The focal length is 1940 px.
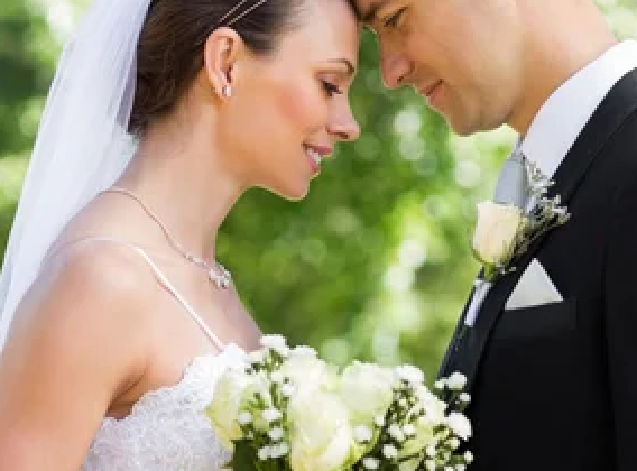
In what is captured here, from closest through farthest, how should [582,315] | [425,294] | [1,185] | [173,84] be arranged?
[582,315] < [173,84] < [1,185] < [425,294]

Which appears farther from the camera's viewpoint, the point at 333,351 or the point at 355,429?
the point at 333,351

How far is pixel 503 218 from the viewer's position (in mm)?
2857

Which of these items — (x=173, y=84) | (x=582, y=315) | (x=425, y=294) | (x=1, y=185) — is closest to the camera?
(x=582, y=315)

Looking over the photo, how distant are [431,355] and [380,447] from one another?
35.2 feet

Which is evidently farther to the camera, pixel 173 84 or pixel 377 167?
pixel 377 167

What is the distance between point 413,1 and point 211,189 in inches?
21.2

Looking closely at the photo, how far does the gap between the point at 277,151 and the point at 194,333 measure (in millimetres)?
358

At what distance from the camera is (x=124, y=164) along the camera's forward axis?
357cm

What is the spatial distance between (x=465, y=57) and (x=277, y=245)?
8721 millimetres

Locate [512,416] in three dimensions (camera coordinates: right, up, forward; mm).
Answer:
(272, -254, 2743)

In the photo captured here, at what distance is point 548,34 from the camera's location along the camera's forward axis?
3.00 m

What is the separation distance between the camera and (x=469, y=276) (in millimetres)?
13611

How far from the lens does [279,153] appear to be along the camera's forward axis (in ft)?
10.9

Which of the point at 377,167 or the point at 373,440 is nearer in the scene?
the point at 373,440

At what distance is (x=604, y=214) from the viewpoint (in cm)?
269

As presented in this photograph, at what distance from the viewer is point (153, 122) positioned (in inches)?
135

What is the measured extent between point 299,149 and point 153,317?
0.43 m

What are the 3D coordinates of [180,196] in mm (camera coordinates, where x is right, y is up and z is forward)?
(-240, 68, 3363)

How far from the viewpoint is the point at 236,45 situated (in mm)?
3315

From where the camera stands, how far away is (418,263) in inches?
450

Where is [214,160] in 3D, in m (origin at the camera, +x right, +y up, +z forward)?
(-0.18, 0.13, 3.39)

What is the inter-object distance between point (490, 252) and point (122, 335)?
60 cm
